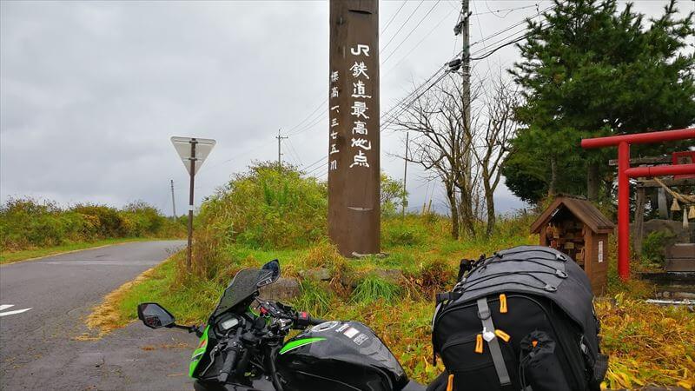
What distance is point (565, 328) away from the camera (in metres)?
1.89

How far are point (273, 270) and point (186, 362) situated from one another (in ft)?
13.0

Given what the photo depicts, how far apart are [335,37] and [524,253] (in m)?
7.97

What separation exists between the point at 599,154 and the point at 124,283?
452 inches

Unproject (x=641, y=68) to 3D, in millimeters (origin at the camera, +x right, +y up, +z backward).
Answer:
(6356, 2751, -10945)

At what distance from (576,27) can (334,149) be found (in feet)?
25.8

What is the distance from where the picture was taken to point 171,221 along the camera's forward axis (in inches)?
1689

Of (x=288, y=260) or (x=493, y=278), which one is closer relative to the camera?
(x=493, y=278)

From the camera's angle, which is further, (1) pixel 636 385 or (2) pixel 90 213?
(2) pixel 90 213

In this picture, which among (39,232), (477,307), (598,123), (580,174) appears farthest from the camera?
(39,232)

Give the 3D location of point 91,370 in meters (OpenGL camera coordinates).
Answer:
(-2.70, -1.85, -5.35)

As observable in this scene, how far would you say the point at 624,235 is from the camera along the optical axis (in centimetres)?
588

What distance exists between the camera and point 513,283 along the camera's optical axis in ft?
6.40

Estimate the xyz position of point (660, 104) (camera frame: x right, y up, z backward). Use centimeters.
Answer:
(693, 201, -1121)

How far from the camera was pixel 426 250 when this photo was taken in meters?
10.2

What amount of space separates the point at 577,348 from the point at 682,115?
12.1 meters

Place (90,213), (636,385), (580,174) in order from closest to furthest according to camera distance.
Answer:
(636,385)
(580,174)
(90,213)

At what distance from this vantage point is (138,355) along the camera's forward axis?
19.5ft

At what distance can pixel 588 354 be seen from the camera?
1.95 metres

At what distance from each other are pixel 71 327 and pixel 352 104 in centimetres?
579

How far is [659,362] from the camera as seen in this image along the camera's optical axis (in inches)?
141

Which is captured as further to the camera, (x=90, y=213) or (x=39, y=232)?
(x=90, y=213)

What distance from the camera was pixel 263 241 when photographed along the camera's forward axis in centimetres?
1070
